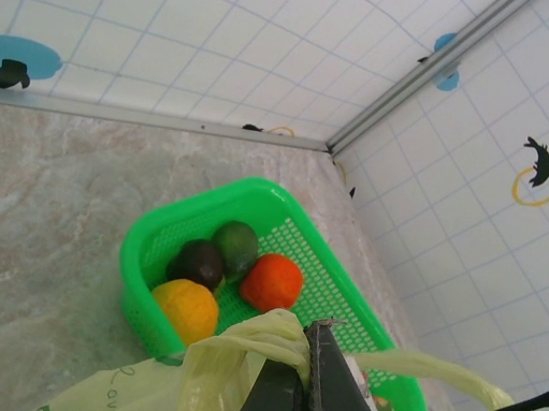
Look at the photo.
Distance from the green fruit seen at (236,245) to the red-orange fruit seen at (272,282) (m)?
0.061
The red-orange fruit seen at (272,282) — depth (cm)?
49.5
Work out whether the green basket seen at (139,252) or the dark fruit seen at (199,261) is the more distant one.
dark fruit
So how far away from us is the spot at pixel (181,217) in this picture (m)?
0.426
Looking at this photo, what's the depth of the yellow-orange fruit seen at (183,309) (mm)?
399
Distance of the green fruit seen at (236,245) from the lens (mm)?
503
